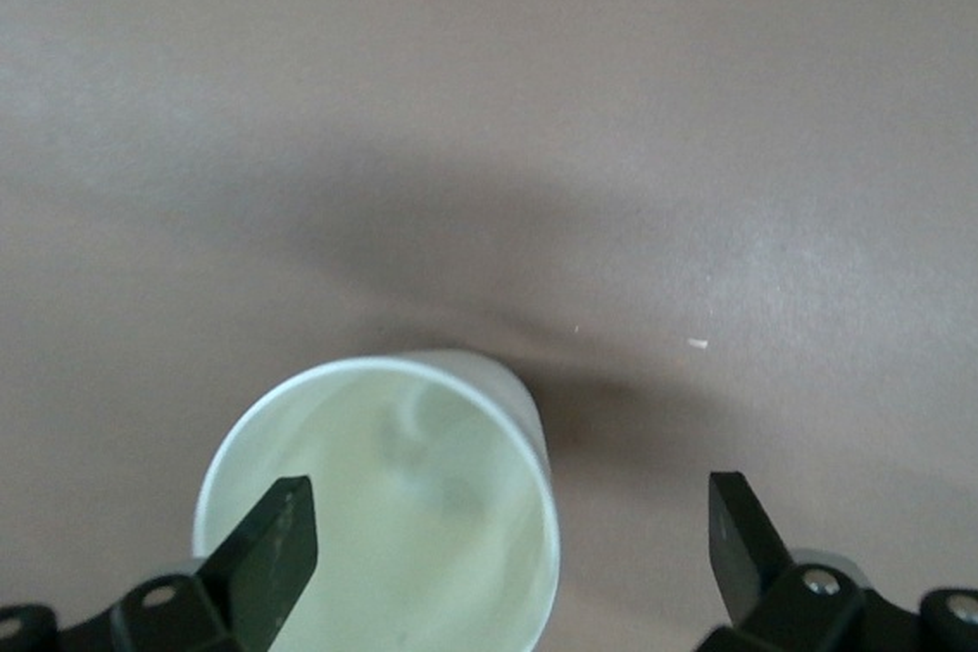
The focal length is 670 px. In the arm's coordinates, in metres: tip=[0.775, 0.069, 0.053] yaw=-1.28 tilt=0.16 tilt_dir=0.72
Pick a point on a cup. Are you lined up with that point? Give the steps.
Cup: at (378, 504)
Spot straight below the gripper: (529, 437)
Error right in the picture ≈ -0.045 m
Error up in the picture ≈ -0.018 m
Picture right, in the arm's axes = (cos(yaw), sin(yaw)) = (cos(-1.28), sin(-1.28)) = (0.287, -0.958)
Picture up, in the arm's axes = (-sin(yaw), cos(yaw)) = (0.958, 0.287)
Move = error right × picture right + error up × picture up = -0.045 × (0.287, -0.958) + (-0.018) × (0.958, 0.287) = (-0.030, 0.038) m
Goal = tip + move = (0.775, 0.069) + (-0.030, 0.038) = (0.745, 0.107) m
Length of the move = √((-0.030)² + 0.038²) = 0.048 m
Lined up (within 0.02 m)? 0.048 ≥ 0.02, so no
